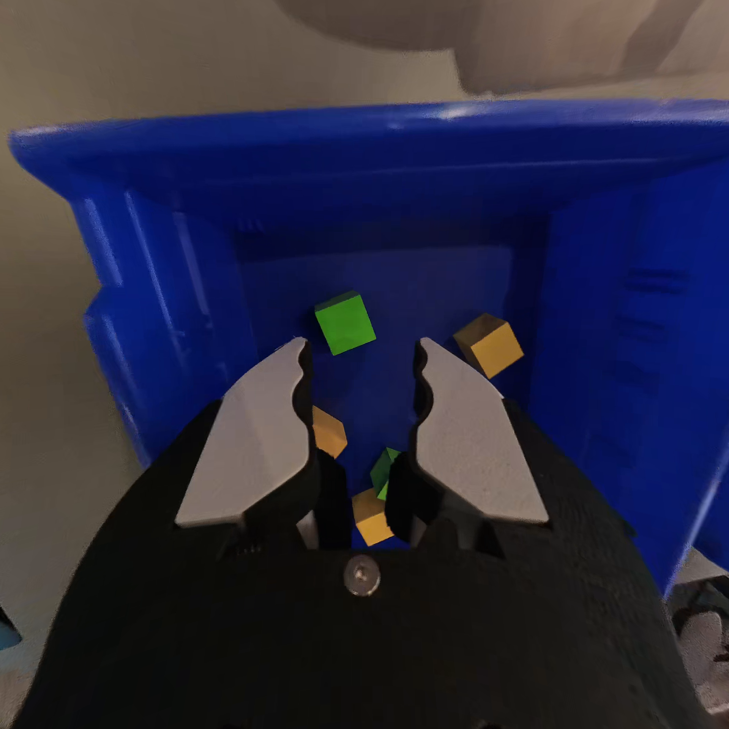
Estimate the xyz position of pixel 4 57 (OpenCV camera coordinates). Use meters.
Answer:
(-0.145, -0.124, 0.123)

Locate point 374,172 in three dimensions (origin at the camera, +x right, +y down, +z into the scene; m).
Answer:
(0.003, -0.058, 0.092)

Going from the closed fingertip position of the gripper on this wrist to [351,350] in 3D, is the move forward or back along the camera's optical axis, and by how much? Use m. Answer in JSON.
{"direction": "forward", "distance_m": 0.047}

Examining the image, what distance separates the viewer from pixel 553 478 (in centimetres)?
6.9

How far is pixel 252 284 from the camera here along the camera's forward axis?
0.17 metres

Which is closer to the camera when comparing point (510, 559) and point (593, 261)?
point (510, 559)

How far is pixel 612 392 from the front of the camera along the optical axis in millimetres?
164

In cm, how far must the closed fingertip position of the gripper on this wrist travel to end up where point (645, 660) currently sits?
12.0

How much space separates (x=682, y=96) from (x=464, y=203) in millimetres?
155

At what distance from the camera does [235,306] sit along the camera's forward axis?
0.508ft

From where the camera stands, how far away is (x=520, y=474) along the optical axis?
69mm

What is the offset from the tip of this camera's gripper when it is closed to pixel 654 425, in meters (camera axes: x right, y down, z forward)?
(0.141, 0.039, 0.004)

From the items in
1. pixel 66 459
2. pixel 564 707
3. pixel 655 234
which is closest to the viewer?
pixel 564 707

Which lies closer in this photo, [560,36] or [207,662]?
[207,662]

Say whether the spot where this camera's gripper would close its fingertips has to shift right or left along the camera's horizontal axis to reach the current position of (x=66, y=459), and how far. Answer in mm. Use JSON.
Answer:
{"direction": "left", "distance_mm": 179}

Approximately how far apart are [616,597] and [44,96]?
245mm

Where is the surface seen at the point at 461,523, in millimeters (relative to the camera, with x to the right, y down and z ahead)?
(21, 34, 65)

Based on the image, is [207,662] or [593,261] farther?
[593,261]

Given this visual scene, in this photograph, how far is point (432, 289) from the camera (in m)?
0.18

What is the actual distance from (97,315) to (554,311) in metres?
0.22

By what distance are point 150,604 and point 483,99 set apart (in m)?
0.23

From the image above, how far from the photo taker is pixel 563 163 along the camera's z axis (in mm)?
100

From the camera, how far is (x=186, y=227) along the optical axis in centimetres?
11.2

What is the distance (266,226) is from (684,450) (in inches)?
8.60

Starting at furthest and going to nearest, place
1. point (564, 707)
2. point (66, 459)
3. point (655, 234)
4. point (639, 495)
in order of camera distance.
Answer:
point (66, 459), point (639, 495), point (655, 234), point (564, 707)

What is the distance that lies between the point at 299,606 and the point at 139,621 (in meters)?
0.02

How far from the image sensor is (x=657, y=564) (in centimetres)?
15.8
